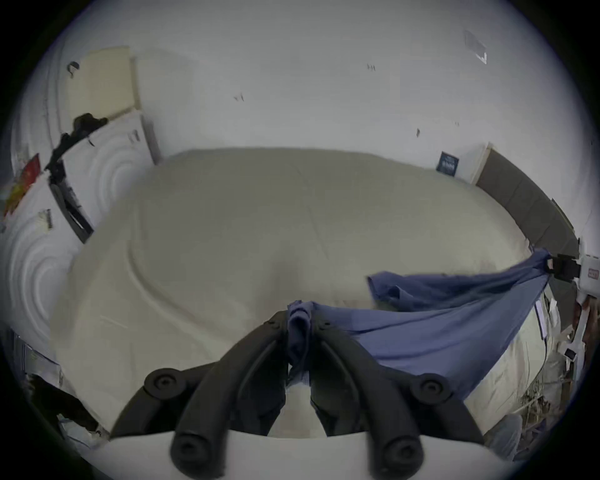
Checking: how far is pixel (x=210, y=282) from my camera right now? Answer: 29.7 centimeters or so.
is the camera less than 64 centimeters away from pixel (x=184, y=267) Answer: yes
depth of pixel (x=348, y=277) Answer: Somewhere near 31.9 centimeters.
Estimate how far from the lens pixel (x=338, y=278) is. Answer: It's 31.6 centimeters away.
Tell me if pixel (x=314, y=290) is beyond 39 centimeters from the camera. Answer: no
